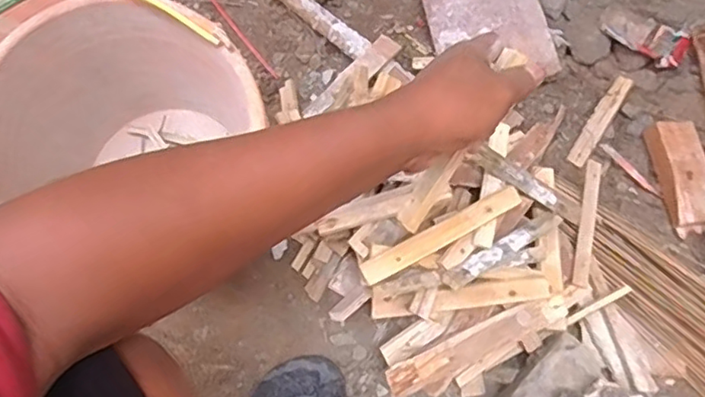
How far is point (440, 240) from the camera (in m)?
0.650
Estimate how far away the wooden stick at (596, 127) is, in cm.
84.8
